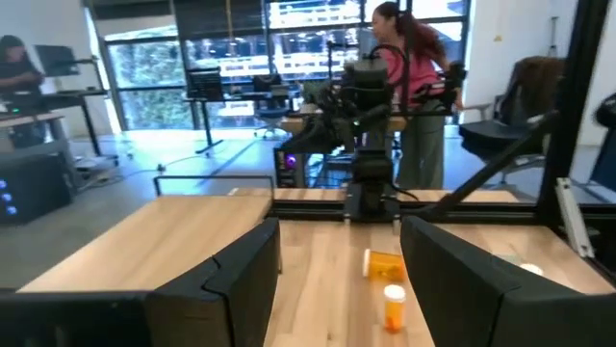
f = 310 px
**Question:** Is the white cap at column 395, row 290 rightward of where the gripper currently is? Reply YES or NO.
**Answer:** YES

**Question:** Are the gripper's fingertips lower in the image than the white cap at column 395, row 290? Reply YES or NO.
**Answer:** NO

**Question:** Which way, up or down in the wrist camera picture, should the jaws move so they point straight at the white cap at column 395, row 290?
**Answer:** down

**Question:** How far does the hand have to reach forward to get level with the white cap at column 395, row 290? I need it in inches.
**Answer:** around 9.2 in

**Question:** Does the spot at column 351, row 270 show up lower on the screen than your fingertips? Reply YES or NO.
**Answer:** YES

